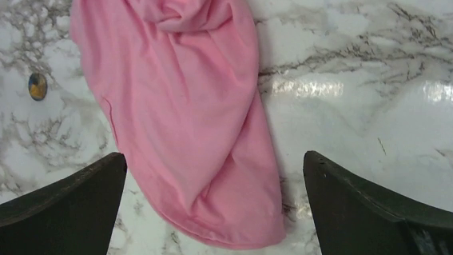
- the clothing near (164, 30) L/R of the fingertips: Left
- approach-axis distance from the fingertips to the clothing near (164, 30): 7.0 in
